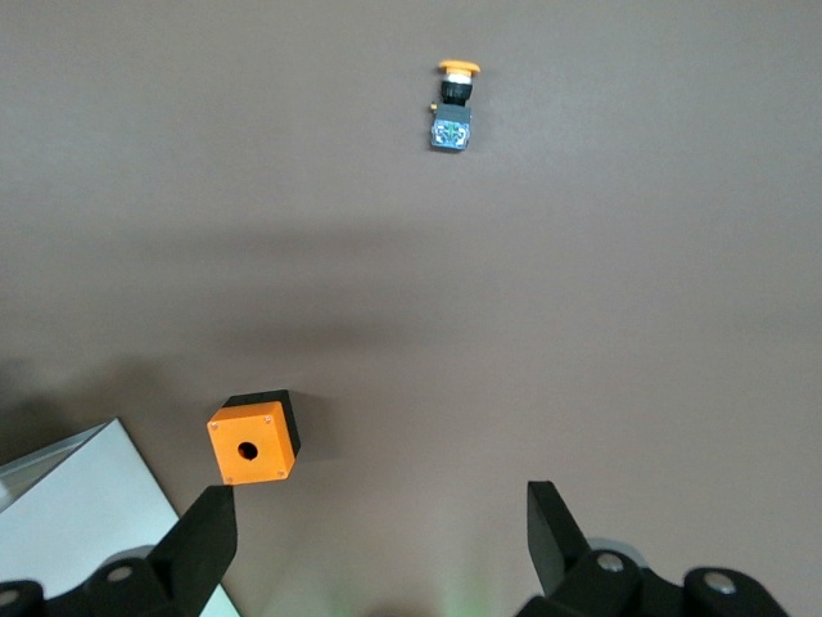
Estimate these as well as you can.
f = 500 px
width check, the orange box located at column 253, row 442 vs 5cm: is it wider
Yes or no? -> yes
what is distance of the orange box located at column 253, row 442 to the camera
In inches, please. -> roughly 20.6in
